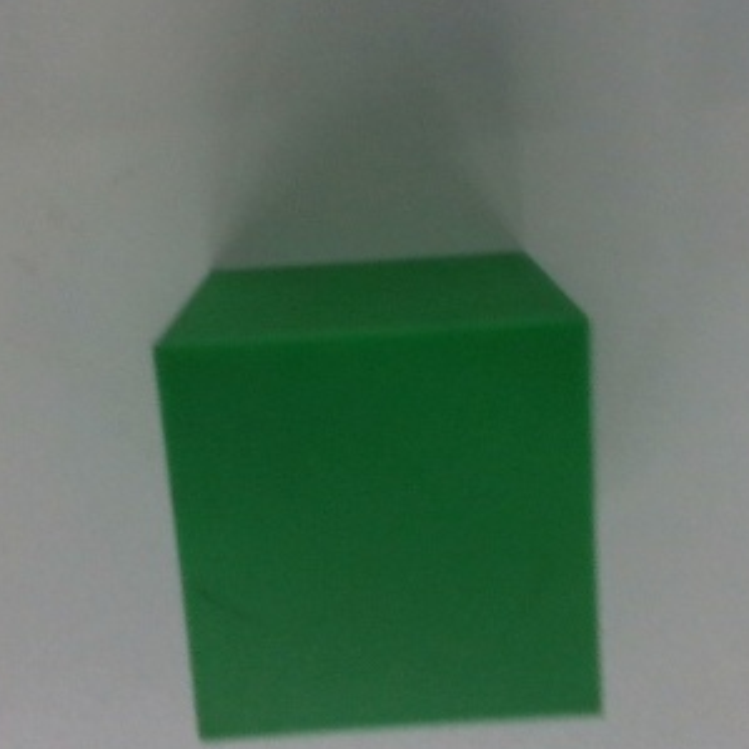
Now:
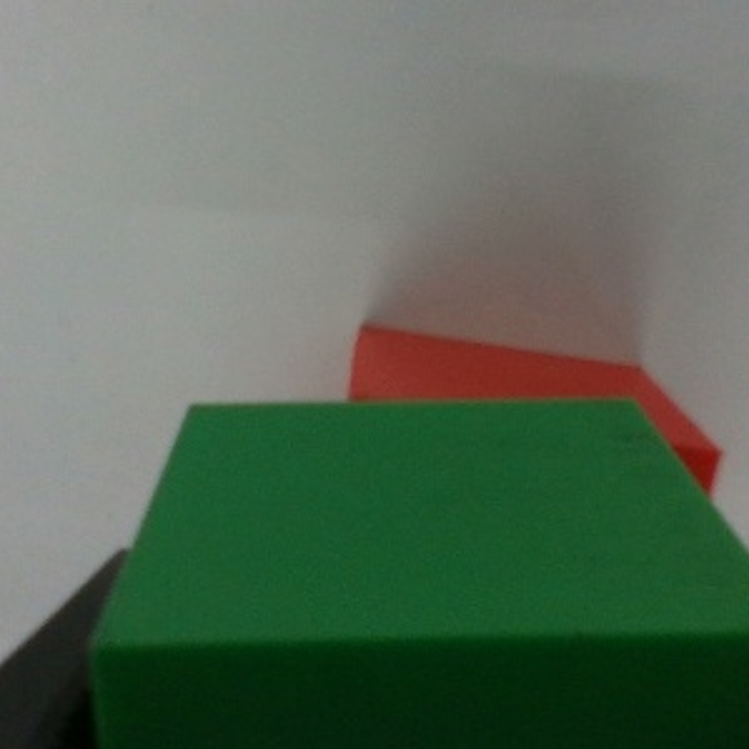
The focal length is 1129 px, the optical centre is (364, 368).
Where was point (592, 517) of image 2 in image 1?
on the gripper
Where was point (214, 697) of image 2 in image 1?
moved
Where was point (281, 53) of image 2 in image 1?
out of view
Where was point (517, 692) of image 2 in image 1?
moved
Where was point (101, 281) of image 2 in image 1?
out of view
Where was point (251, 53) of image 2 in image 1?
out of view
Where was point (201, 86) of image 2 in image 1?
out of view
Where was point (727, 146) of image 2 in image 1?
out of view
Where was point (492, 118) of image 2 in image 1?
out of view
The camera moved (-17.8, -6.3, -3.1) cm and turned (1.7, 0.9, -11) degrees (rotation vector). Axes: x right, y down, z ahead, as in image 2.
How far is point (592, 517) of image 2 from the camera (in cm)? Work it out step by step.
Same point in image 1: it moves with the camera, so can't triangulate
Depth by eye ≈ 9.6 cm
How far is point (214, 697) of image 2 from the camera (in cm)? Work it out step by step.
Same point in image 1: it moved, so can't triangulate
Depth by eye ≈ 7.7 cm
